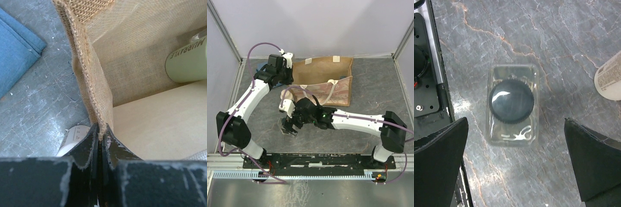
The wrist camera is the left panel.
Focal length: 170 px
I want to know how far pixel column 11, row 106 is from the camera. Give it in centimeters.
The camera is 31.8 cm from pixel column 11, row 106.
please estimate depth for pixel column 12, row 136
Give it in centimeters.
The camera is 32.0 cm from pixel column 12, row 136.
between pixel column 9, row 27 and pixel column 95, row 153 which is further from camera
Pixel column 9, row 27, it's more distant.
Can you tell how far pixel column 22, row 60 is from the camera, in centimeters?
Around 29.0 cm.
